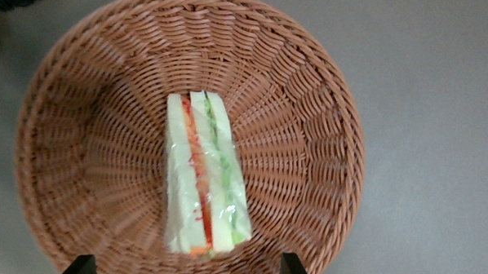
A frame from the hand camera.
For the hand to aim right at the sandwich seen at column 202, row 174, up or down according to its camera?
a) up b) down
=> a
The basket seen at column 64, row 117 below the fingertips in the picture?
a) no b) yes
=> a
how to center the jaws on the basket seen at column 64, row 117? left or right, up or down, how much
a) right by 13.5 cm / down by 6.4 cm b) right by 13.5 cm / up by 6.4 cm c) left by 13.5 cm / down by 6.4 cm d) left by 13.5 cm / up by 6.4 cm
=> d
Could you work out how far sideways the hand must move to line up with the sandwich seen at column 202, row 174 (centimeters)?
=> left by 0.7 cm
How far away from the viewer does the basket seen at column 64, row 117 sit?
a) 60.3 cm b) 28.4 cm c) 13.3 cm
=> b
